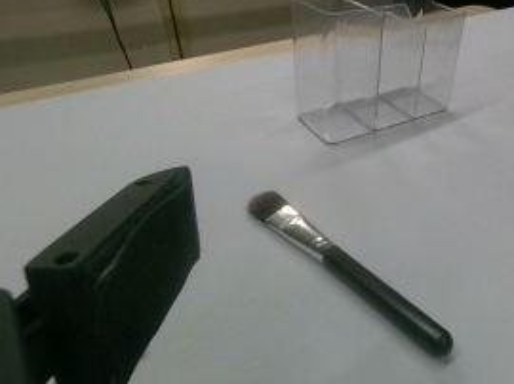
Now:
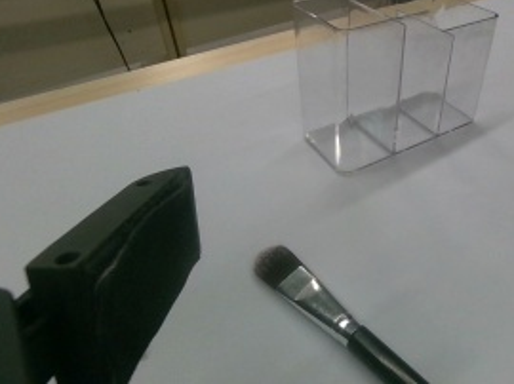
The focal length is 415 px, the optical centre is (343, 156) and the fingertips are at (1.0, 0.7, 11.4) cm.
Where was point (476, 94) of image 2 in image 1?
[449, 87]
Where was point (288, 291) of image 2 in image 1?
[276, 222]
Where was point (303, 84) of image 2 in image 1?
[297, 70]
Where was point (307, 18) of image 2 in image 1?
[302, 9]
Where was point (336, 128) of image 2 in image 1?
[324, 110]
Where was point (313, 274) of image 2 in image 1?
[298, 213]
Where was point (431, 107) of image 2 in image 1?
[409, 98]
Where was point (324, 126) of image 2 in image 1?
[314, 108]
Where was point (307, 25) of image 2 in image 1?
[301, 20]
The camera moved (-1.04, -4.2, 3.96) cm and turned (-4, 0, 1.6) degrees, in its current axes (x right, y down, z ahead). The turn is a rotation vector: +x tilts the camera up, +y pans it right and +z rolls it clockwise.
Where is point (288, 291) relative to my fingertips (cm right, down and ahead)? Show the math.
In image 1: (276, 222)
Lens distortion: small
Corrected for the turn = (276, 222) rotated by (4, 0, -1.6) degrees = (278, 194)
Parallax in y = 194 - 291 = -97 px
Pixels from centre = 194 - 156 = 38 px
Depth = (focal length * move down - pixels from centre * move ahead) / parallax = (415 * (-4.2) - 38 * 3.96) / (-97) = (-1743 - 150.48) / (-97) = -1893.48 / (-97) = 19.5 cm
Right of the camera = (x - centre x) * depth / focal length = (288 - 343) * 19.5 / 415 = -2.6 cm
Down from the camera = (y - centre y) * depth / focal length = (291 - 156) * 19.5 / 415 = 6.3 cm
Offset = (right, down, depth) - fingertips = (-2.6, 6.3, 19.5) - (1.0, 0.7, 11.4) = (-3.6, 5.6, 8.1) cm
Would closing now pinch that exact spot? no
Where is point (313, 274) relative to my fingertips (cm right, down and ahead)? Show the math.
In image 1: (298, 213)
Lens distortion: small
Corrected for the turn = (298, 213) rotated by (4, 0, -1.6) degrees = (300, 185)
Parallax in y = 185 - 274 = -89 px
Pixels from centre = 185 - 156 = 29 px
Depth = (focal length * move down - pixels from centre * move ahead) / parallax = (415 * (-4.2) - 29 * 3.96) / (-89) = (-1743 - 114.84) / (-89) = -1857.84 / (-89) = 20.9 cm
Right of the camera = (x - centre x) * depth / focal length = (313 - 343) * 20.9 / 415 = -1.5 cm
Down from the camera = (y - centre y) * depth / focal length = (274 - 156) * 20.9 / 415 = 5.9 cm
Offset = (right, down, depth) - fingertips = (-1.5, 5.9, 20.9) - (1.0, 0.7, 11.4) = (-2.5, 5.2, 9.5) cm
Would closing now pinch that exact spot? no
